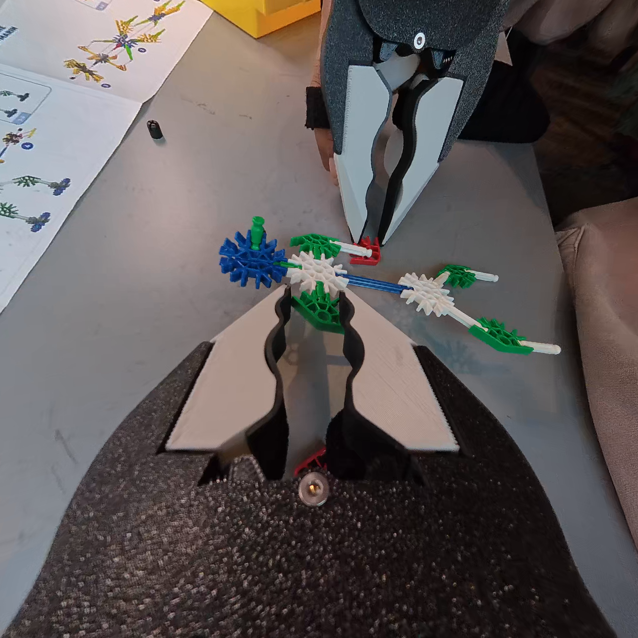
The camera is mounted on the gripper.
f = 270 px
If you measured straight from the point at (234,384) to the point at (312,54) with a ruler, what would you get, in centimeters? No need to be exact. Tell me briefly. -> Roughly 39 centimeters.
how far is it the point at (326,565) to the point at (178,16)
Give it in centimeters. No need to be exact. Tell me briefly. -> They're about 45 centimeters apart.
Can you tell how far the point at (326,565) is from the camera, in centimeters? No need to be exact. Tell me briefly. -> I'd say 4 centimeters.
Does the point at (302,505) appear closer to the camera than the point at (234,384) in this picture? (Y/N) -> Y
